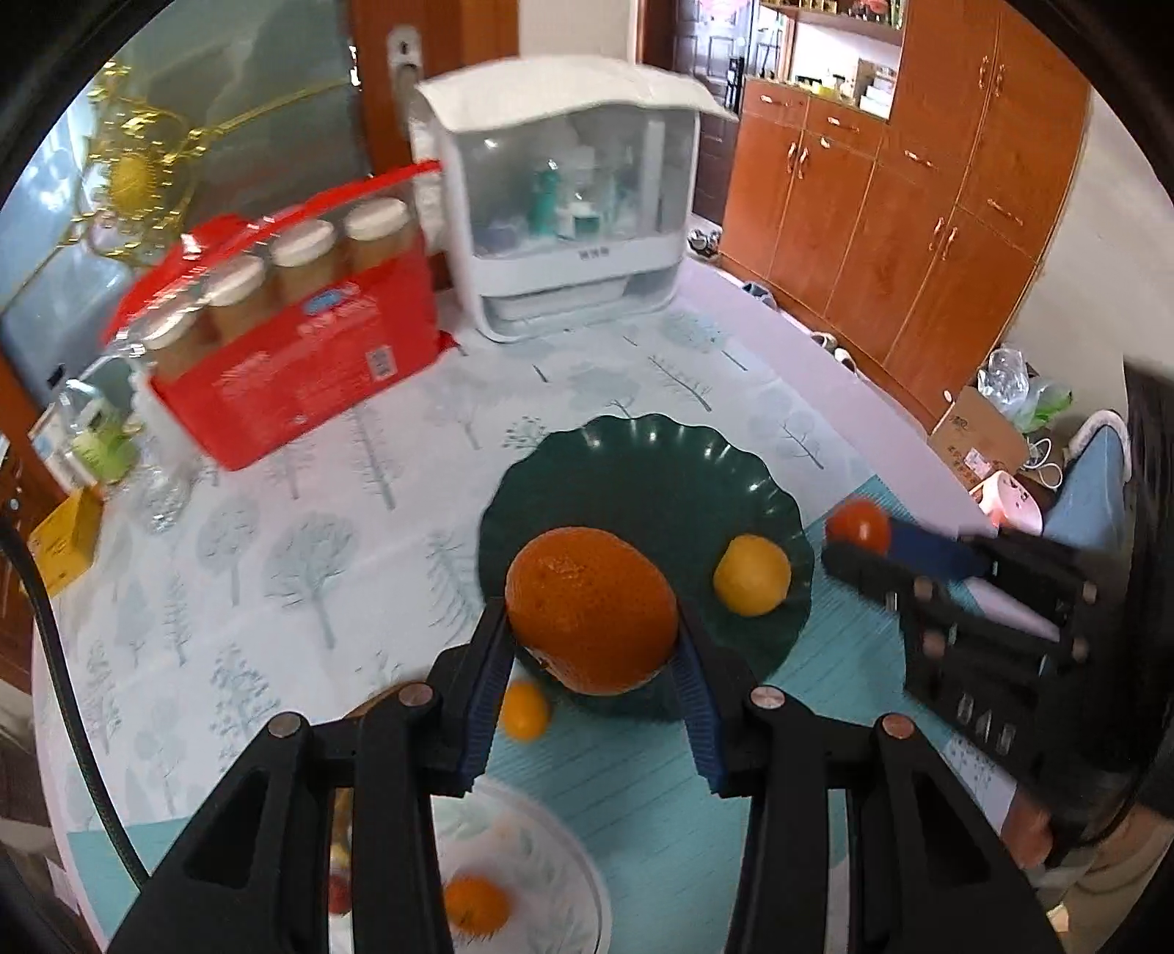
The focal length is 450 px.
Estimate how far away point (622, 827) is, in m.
0.222
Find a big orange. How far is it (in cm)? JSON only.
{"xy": [588, 604], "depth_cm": 9.8}
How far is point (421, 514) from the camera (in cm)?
34.7
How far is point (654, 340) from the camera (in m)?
0.476
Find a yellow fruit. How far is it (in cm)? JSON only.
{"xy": [752, 577], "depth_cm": 26.8}
